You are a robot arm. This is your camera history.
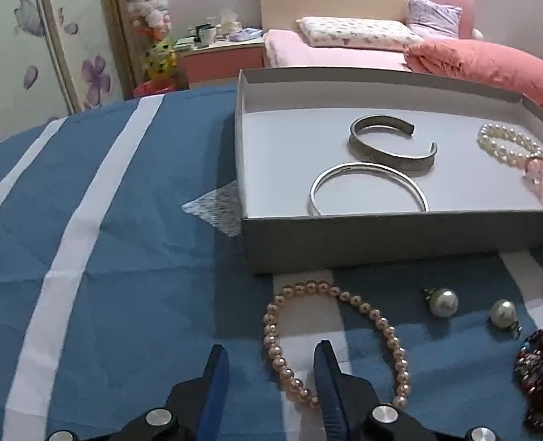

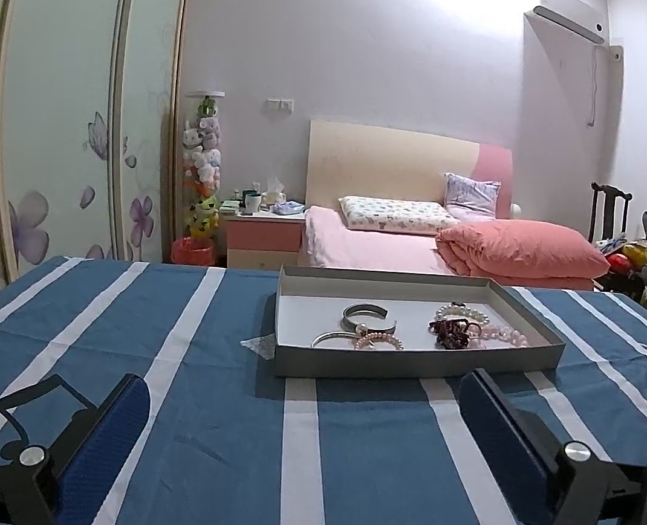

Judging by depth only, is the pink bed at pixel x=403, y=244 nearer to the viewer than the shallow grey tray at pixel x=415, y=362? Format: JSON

{"value": false}

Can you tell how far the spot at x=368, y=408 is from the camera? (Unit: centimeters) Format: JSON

{"value_cm": 29.5}

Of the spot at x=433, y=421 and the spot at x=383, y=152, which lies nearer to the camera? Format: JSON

{"value": "spot at x=433, y=421"}

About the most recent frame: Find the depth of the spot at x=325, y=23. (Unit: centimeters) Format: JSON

{"value_cm": 204.1}

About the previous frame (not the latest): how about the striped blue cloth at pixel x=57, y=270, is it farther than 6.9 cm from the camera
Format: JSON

{"value": true}

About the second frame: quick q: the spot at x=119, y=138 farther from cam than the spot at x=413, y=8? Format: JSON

{"value": false}

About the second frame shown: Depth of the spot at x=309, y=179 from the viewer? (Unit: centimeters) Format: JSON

{"value_cm": 229.2}

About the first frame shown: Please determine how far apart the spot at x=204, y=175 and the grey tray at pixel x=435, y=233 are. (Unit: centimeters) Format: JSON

{"value_cm": 14.3}

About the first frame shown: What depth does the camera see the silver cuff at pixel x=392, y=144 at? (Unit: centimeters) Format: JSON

{"value_cm": 23.4}

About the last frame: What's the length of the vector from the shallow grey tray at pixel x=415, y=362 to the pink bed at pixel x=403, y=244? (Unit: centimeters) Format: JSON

{"value_cm": 152.0}

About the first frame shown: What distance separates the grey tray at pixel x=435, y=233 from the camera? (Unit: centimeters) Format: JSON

{"value_cm": 13.6}

